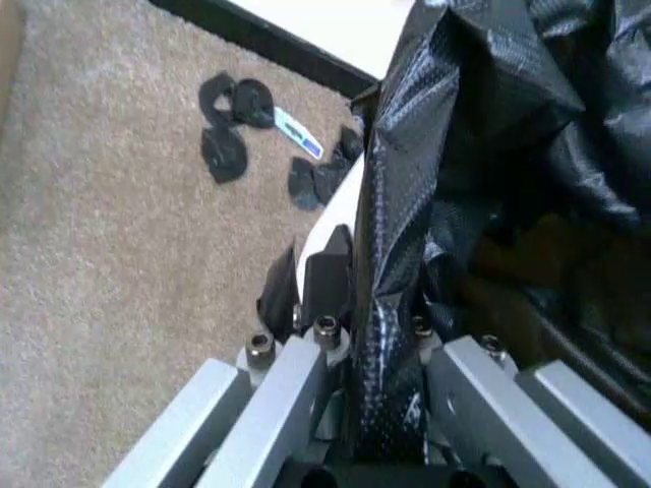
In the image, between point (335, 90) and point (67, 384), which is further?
point (335, 90)

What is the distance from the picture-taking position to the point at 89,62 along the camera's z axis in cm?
39.0

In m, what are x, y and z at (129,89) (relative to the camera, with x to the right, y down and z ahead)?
(-0.244, -0.147, 0.408)

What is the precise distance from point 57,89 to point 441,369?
46.7 cm

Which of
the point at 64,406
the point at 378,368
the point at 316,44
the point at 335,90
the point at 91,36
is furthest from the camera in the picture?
the point at 335,90

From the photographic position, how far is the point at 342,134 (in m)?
0.573

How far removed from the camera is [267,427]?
0.213 feet

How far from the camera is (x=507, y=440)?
0.063m

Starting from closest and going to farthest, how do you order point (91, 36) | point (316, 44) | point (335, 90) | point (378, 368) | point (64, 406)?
point (378, 368), point (64, 406), point (91, 36), point (316, 44), point (335, 90)

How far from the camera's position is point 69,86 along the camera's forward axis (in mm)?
376

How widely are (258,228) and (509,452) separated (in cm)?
42.7

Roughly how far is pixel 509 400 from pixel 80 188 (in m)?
0.439

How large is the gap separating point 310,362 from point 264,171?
0.427 metres

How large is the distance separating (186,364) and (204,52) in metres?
0.323

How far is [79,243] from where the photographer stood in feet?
1.175

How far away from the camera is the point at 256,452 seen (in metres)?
0.060

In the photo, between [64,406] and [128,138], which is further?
[128,138]

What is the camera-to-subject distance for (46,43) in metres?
0.371

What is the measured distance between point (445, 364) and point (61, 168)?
43.5 centimetres

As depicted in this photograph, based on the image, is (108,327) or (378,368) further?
(108,327)

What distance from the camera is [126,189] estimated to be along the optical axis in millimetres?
390

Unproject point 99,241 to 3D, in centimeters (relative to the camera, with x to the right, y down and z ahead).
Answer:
(-25.4, -0.4, 36.8)

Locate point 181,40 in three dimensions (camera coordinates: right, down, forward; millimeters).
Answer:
(-197, -214, 451)
